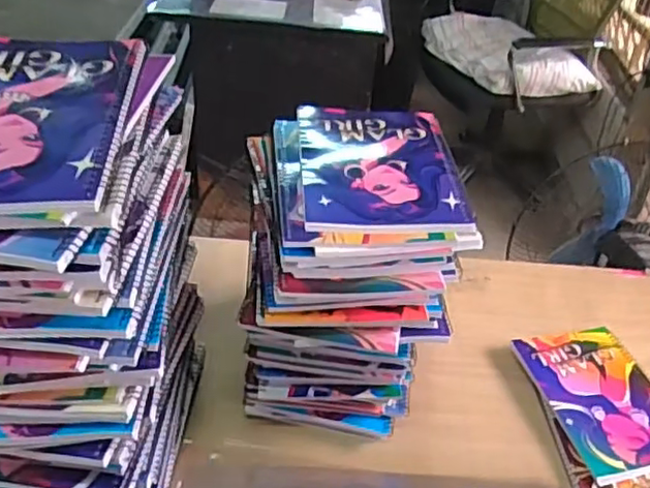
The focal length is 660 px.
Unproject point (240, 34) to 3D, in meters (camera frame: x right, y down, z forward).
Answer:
(-0.285, -0.707, 2.235)

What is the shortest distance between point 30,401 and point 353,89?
2042 millimetres

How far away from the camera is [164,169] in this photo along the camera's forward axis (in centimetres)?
52.9

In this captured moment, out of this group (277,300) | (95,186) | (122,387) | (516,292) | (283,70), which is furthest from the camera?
(283,70)

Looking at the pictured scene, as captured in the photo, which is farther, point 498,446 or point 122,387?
point 498,446

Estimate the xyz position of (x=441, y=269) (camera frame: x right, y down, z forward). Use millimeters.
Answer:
(106, 23, 588)

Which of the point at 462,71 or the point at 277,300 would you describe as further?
the point at 462,71

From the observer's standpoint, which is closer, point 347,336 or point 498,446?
point 347,336

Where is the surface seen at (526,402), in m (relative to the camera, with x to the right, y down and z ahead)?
(0.244, 0.192, 0.783)

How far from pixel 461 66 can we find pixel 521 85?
34.4 centimetres

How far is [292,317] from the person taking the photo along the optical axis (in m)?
0.592

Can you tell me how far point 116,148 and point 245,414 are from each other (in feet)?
1.375

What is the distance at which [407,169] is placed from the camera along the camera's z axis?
2.068 ft

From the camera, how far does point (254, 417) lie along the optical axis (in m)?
0.743

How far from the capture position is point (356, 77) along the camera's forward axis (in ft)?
7.677

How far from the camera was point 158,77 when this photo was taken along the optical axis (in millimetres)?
500

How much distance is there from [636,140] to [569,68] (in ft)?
1.726

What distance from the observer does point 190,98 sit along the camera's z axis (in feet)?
8.200

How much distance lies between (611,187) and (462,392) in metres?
0.701

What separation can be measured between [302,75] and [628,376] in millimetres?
1642

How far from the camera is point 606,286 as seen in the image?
97.9 centimetres

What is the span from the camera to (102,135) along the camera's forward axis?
1.384 ft

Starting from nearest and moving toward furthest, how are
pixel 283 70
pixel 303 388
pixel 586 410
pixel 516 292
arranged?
pixel 303 388 → pixel 586 410 → pixel 516 292 → pixel 283 70
